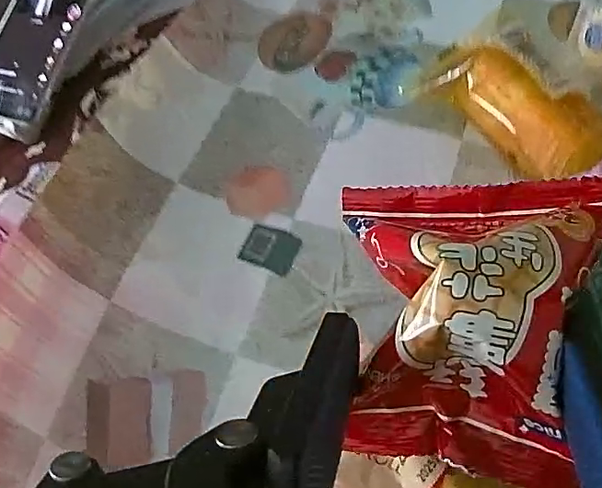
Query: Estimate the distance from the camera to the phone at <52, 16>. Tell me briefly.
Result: Depth: 0.310 m.
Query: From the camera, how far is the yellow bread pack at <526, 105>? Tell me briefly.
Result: The depth is 0.221 m.
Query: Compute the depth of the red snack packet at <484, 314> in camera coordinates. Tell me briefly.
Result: 0.110 m, roughly.
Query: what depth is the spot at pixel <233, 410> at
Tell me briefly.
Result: That's 0.216 m.
